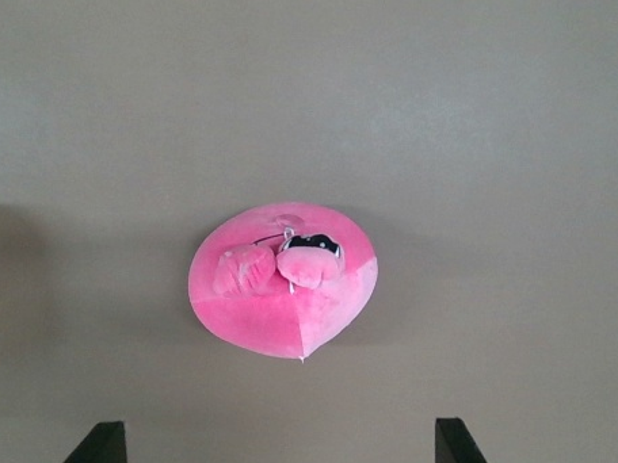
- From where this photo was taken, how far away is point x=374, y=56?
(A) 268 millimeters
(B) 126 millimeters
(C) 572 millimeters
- (C) 572 millimeters
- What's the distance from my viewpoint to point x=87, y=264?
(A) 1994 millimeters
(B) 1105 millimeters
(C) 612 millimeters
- (C) 612 millimeters
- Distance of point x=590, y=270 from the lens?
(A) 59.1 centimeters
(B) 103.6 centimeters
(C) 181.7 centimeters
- (A) 59.1 centimeters
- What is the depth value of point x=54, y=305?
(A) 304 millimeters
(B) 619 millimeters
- (B) 619 millimeters
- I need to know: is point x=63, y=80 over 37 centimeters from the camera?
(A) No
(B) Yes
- (B) Yes
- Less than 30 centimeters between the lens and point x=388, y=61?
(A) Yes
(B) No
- (B) No
